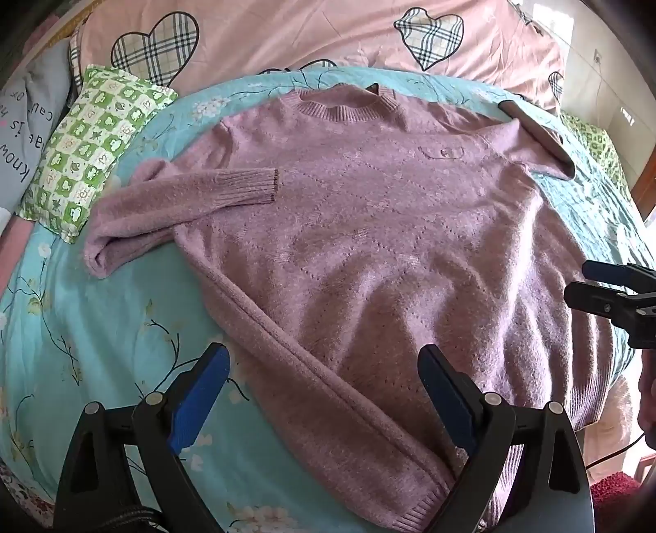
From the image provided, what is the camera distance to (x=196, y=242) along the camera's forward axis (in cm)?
24.0

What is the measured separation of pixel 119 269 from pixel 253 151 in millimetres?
241

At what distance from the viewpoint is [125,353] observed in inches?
7.41

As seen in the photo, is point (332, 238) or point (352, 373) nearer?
point (352, 373)

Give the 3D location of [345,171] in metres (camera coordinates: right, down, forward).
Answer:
(0.026, -0.124, 0.288)

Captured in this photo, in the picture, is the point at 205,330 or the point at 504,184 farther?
the point at 504,184

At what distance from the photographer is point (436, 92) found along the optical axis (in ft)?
1.370

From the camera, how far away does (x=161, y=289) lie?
0.732 feet

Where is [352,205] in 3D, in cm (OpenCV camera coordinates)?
(3.0, -7.4, 26.2)

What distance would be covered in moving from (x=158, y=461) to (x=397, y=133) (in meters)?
0.409

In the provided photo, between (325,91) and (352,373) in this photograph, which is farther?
(325,91)

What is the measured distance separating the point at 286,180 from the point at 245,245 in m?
0.100

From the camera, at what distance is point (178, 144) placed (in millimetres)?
339

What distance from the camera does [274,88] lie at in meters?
0.395

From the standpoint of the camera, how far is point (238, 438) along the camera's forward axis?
0.518 ft

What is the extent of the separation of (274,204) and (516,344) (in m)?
0.282

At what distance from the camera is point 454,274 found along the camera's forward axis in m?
0.212

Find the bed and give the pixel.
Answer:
(103,340)
